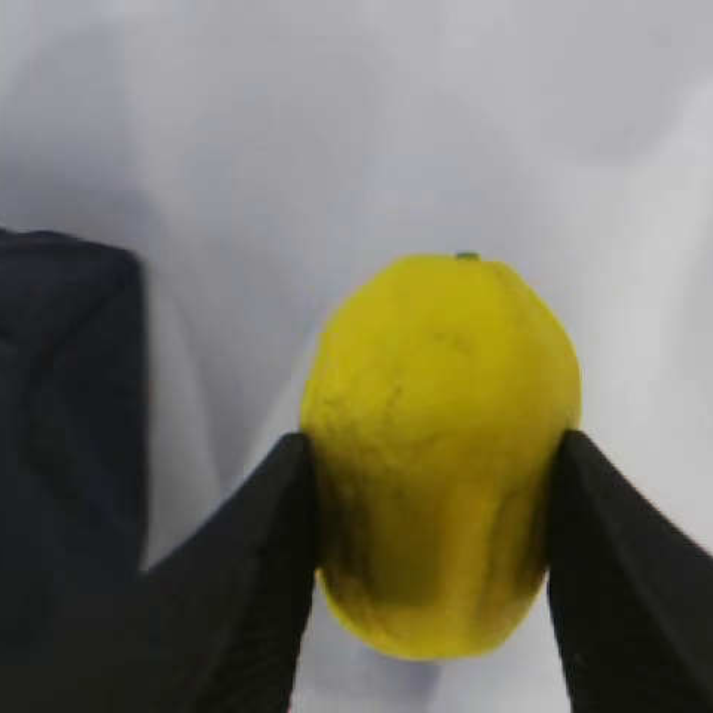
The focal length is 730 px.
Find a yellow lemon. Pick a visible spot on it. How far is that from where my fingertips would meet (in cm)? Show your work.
Where the fingertips would meet: at (430, 482), depth: about 12.1 cm
Yellow lemon: at (441, 400), depth: about 10.7 cm
Forward = object depth - fingertip depth = 10.7 - 12.1 = -1.4 cm
Right of the fingertips: about 0.2 cm
Down from the fingertips: about -1.5 cm
Total distance = sqrt(forward^2 + right^2 + down^2) = sqrt((-1.4)^2 + 0.2^2 + (-1.5)^2) = 2.1 cm
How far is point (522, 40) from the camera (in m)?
0.224
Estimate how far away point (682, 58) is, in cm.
21.3
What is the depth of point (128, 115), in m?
0.264
